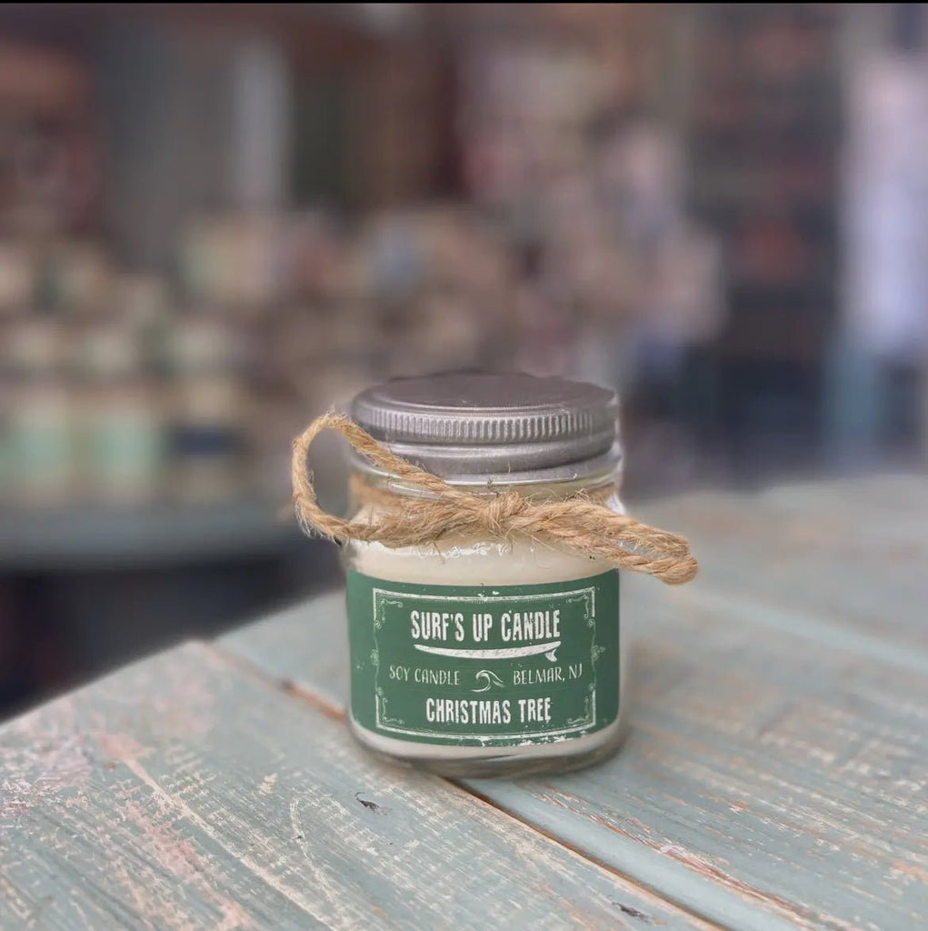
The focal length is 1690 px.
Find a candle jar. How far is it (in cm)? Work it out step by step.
Position in the image: (486, 595)
Endpoints: (486, 377), (486, 774)
Size in the image = 774 - 377 = 397 px
Real size: about 9.2 cm
Distance from the camera = focal length * real size / size in the image = 1690 * 9.2 / 397 = 39.2 cm
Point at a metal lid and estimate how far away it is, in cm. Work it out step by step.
Position in the image: (494, 426)
Endpoints: (353, 415), (615, 434)
Size in the image = sqrt((615 - 353)^2 + (434 - 415)^2) = 263 px
Real size: about 6.1 cm
Distance from the camera = focal length * real size / size in the image = 1690 * 6.1 / 263 = 39.2 cm
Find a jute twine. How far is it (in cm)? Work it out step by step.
Position in the image: (483, 513)
Endpoints: (294, 474), (695, 560)
Size in the image = sqrt((695 - 294)^2 + (560 - 474)^2) = 410 px
Real size: about 9.4 cm
Distance from the camera = focal length * real size / size in the image = 1690 * 9.4 / 410 = 38.7 cm
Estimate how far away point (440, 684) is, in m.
0.392
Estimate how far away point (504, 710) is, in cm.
39.1
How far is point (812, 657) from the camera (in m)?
0.481
